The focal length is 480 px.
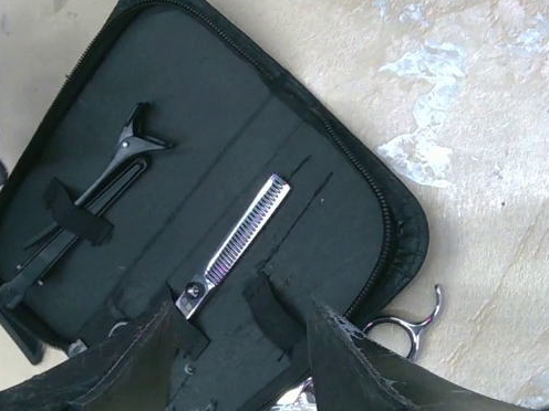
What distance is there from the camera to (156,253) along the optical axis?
25.2cm

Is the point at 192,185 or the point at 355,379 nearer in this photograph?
the point at 355,379

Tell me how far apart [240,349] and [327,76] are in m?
0.134

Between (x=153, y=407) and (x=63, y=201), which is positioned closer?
(x=153, y=407)

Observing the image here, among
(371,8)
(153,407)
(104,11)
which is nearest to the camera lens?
(153,407)

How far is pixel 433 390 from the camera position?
0.078m

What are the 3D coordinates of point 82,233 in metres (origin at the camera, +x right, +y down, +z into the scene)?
(-0.107, 0.016, 0.260)

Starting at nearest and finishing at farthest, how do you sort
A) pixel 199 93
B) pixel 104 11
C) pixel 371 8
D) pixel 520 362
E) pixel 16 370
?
1. pixel 520 362
2. pixel 371 8
3. pixel 199 93
4. pixel 104 11
5. pixel 16 370

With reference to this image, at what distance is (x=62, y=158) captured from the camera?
257 millimetres

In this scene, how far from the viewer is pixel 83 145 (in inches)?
9.96

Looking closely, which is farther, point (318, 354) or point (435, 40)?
point (435, 40)

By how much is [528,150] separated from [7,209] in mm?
265

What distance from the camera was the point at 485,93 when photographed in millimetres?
194

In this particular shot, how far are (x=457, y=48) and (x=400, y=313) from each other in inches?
4.35

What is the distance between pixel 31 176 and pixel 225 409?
6.50 inches

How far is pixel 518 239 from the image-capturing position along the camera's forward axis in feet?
0.614

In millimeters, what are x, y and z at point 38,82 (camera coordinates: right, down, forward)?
(-157, -82, 313)

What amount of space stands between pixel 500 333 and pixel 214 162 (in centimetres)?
14.6

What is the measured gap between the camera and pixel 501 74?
7.56 inches

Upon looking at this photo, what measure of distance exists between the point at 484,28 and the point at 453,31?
0.037 feet

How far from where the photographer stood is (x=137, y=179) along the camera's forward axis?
25.4cm

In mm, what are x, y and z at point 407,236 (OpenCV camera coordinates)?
(51, 12, 189)

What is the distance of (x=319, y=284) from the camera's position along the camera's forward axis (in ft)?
0.685
